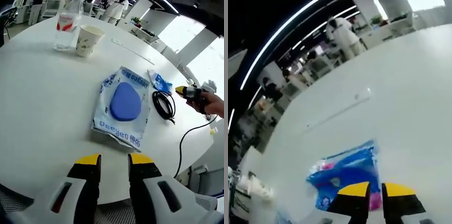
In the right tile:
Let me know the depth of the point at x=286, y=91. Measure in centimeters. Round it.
264 centimeters
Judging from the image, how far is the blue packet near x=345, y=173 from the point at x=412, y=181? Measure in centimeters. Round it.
10 centimeters
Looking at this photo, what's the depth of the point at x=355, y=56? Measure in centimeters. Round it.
245 centimeters
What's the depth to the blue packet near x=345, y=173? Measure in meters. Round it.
0.17 meters
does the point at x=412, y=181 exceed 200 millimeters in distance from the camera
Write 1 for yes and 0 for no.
0
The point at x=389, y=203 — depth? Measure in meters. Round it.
0.06 meters
